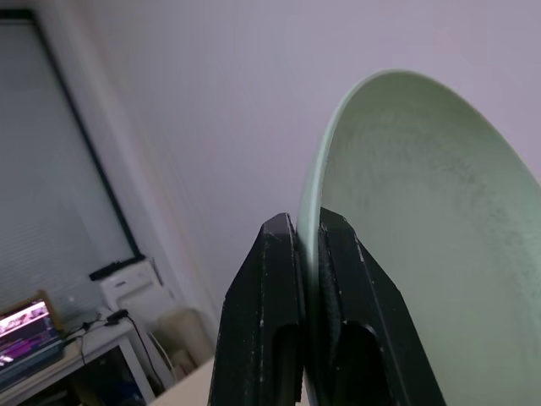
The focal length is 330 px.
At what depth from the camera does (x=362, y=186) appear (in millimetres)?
134

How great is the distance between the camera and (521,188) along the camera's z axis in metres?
0.183

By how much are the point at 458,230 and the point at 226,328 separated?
0.493ft

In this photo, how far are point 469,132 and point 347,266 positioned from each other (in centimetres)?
15.1

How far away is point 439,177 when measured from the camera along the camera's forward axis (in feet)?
0.550

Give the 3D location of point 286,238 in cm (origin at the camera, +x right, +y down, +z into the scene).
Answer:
(0.5, 0.8, 7.6)

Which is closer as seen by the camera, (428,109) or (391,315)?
(391,315)

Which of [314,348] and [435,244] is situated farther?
[435,244]

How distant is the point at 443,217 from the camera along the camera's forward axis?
0.164m

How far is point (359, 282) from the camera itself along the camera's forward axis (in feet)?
0.213

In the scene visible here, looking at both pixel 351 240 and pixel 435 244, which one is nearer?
pixel 351 240

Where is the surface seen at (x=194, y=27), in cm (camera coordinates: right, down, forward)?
(-19.4, -47.7, 90.2)

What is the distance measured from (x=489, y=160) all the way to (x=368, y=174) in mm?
93

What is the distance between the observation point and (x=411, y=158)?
0.157 meters

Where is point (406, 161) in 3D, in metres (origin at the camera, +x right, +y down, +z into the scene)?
(0.065, -0.019, 0.155)

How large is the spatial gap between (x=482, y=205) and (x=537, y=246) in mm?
35

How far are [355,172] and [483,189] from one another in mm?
97

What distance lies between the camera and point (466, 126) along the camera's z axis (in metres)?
0.174

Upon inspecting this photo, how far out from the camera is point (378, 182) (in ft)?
0.464

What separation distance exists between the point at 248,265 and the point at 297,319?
1.7 centimetres

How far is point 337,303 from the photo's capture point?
6.2cm
